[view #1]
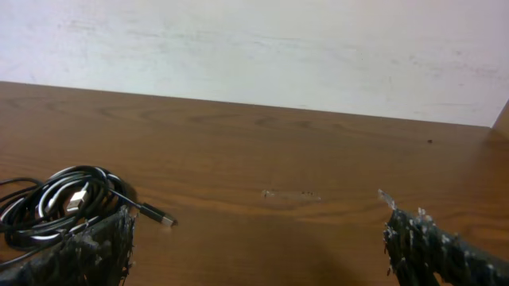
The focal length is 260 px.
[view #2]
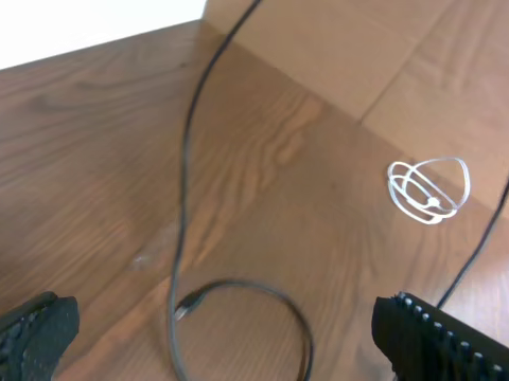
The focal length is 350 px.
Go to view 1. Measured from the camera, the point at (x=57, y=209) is 0.293 m away.
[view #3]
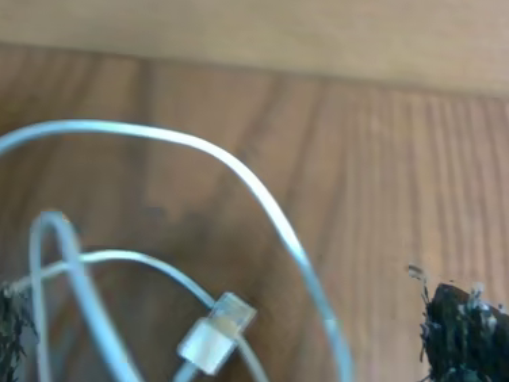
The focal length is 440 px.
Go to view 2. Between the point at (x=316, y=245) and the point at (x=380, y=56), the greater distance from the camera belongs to the point at (x=380, y=56).
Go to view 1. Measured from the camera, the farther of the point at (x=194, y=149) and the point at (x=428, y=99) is the point at (x=428, y=99).
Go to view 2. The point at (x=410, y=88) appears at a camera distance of 0.647 m.
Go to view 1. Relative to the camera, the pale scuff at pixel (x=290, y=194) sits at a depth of 0.360 m.
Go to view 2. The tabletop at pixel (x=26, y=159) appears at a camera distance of 0.342 m.
